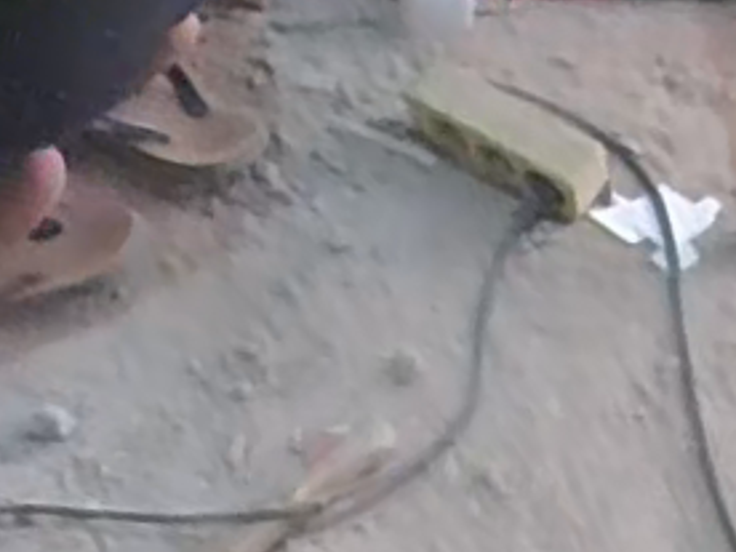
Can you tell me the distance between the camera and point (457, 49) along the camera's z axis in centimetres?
128.1

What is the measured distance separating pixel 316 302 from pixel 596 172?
0.233m

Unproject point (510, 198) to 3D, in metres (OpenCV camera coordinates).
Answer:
(0.107, -0.058, 1.138)

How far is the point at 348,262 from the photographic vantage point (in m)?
1.083

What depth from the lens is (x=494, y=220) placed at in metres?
1.123

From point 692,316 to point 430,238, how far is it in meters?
0.195

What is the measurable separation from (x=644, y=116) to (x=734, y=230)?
0.150 m

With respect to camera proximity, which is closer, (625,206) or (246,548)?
(246,548)

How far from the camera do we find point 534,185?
113.2 cm

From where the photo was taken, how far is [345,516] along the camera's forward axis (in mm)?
929

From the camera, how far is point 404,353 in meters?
1.025

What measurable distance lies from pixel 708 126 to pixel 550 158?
0.581 feet

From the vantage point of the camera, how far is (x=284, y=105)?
1.201m

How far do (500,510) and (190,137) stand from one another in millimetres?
397

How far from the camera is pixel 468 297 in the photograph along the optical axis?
106.4 centimetres

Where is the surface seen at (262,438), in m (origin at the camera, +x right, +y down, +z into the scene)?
(-0.068, 0.106, 0.977)

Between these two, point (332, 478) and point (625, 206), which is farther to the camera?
point (625, 206)

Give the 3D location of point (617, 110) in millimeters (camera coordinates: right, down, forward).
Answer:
(203, -134, 1233)

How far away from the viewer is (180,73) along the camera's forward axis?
1206 mm

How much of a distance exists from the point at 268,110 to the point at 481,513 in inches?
15.96
